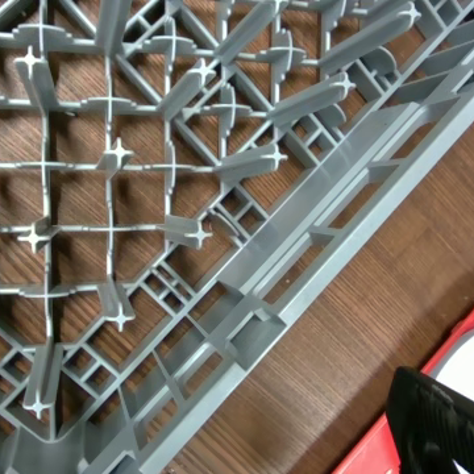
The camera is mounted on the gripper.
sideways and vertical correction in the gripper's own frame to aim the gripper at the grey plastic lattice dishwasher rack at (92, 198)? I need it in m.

It's 0.057 metres left and 0.027 metres down.

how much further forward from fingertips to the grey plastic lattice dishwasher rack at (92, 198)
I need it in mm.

Something like 190 millimetres.

